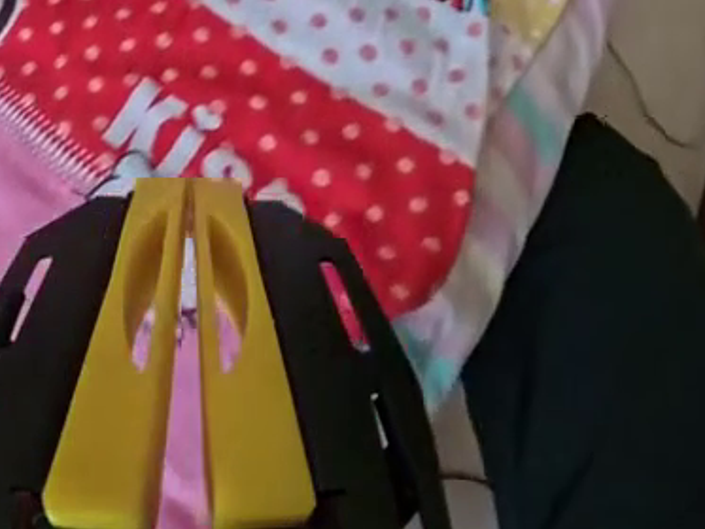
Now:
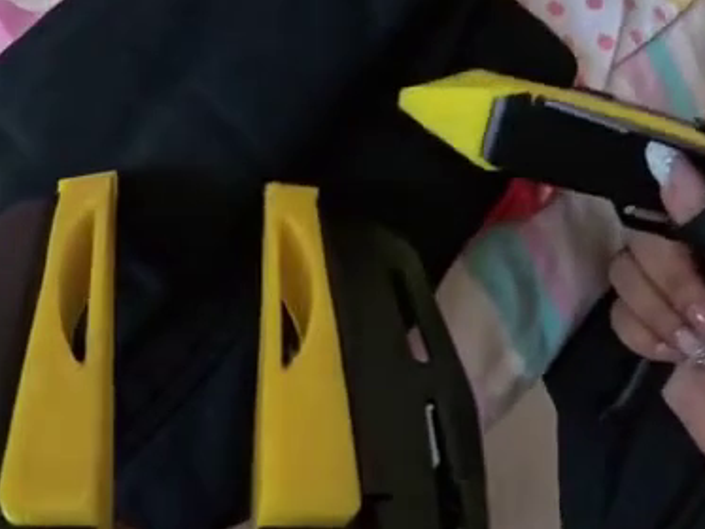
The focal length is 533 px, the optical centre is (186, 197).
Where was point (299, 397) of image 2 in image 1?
moved
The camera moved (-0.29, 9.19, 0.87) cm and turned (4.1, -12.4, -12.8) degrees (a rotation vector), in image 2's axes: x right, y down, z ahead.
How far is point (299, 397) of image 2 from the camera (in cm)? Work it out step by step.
In image 1: it moved, so can't triangulate
Depth ~ 7.5 cm
